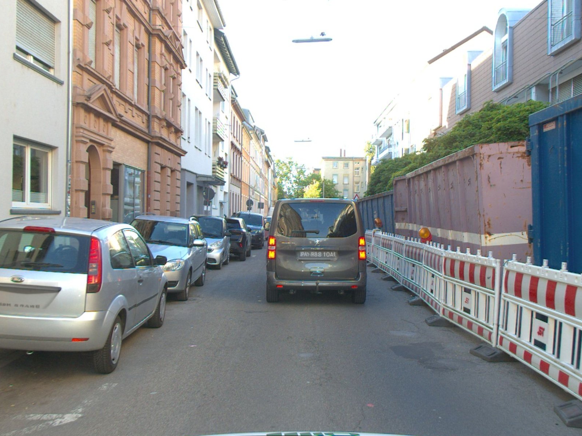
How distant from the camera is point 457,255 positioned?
8.46 metres

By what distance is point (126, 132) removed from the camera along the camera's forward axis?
18.6 meters

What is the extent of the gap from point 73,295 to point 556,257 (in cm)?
468

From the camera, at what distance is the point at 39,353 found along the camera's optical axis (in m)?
5.66

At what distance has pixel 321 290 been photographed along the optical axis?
9979mm

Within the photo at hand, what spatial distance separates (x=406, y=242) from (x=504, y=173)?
5.34 meters

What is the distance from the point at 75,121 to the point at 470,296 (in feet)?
34.4

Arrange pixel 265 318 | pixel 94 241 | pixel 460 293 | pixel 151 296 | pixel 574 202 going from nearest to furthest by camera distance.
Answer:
pixel 574 202
pixel 94 241
pixel 151 296
pixel 460 293
pixel 265 318

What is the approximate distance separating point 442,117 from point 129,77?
104 ft

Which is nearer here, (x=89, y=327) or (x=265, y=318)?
(x=89, y=327)

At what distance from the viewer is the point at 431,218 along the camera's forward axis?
12183mm

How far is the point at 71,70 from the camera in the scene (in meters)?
13.9

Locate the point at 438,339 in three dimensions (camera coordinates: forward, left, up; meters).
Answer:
(7.82, -1.95, -1.53)

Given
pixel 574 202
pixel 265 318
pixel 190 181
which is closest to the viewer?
pixel 574 202

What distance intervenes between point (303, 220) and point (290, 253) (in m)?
0.60

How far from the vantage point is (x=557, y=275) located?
219 inches

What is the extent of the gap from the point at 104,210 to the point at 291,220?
26.3 feet

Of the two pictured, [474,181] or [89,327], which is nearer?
[89,327]

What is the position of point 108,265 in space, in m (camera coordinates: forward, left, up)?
(5.73, 1.79, -0.44)

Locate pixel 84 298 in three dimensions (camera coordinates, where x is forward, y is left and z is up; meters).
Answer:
(5.46, 1.93, -0.71)

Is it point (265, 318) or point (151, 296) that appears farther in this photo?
point (265, 318)

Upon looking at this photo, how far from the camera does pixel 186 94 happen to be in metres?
28.5

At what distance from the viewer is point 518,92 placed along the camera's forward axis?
28.3 meters
